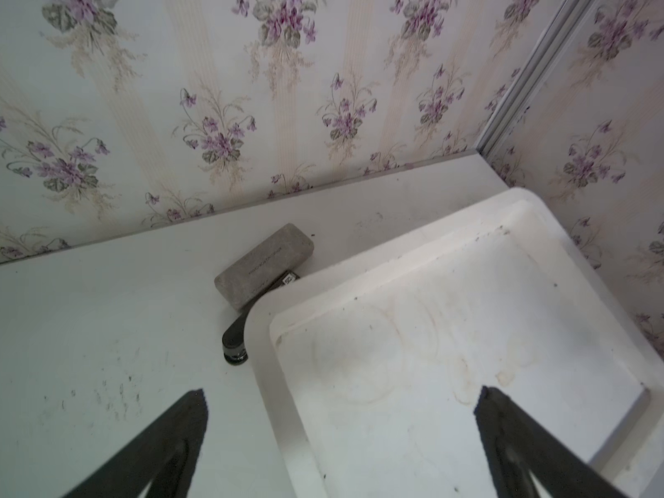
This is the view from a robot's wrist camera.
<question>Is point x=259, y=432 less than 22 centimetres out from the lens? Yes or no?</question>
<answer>no</answer>
